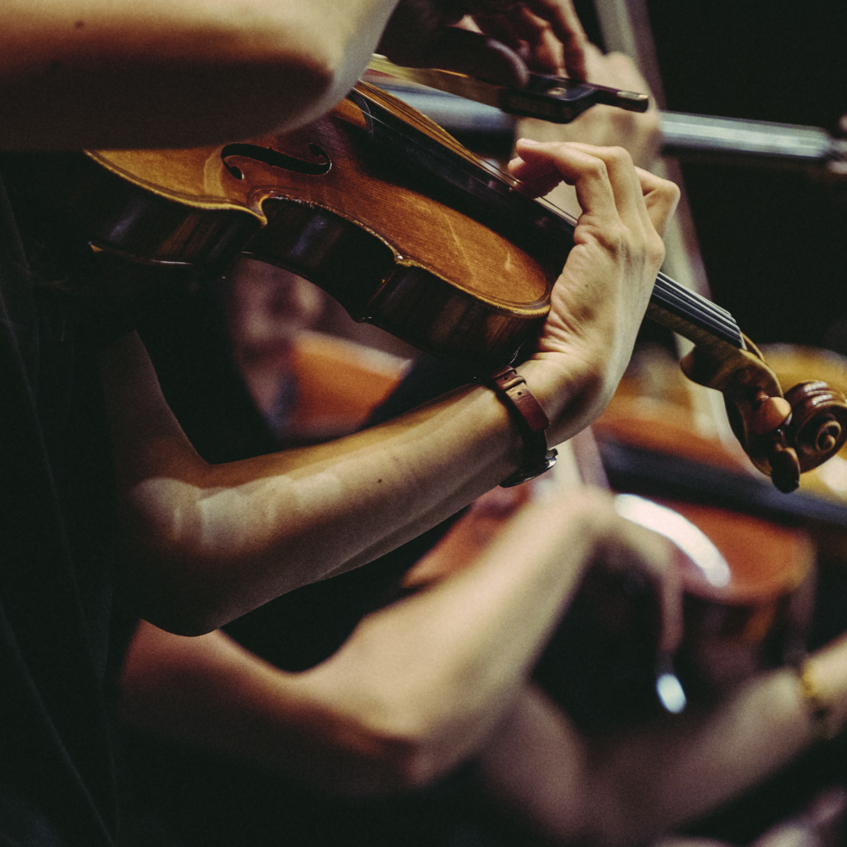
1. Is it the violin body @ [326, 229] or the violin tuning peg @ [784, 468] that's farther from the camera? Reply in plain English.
The violin tuning peg is farther.
